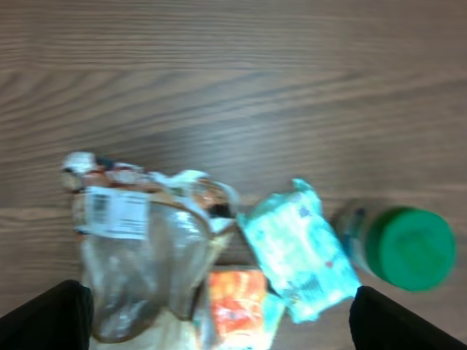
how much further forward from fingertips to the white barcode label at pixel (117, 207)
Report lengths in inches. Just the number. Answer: 6.2
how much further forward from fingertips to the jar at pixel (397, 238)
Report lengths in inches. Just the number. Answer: 5.6
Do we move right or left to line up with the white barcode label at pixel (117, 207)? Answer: left
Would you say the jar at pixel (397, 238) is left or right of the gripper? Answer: right
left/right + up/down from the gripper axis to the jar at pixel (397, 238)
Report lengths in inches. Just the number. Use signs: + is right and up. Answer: [5.5, -3.1]
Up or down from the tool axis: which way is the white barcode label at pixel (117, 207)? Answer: down
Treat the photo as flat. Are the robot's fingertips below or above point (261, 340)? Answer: above
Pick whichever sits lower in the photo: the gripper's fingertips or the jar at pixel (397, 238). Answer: the gripper's fingertips
